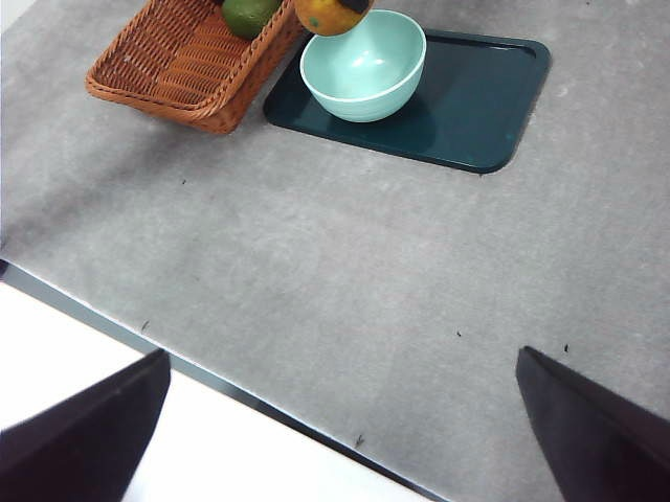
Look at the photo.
If the dark rectangular plate near (464, 117) slid sideways at a constant speed, which way, right or left, would get it out of the photo later?
[A] right
[B] left
B

When the dark rectangular plate near (464, 117) is dragged toward the photo's centre, which side of it leads, right or left?
[A] right
[B] left
B

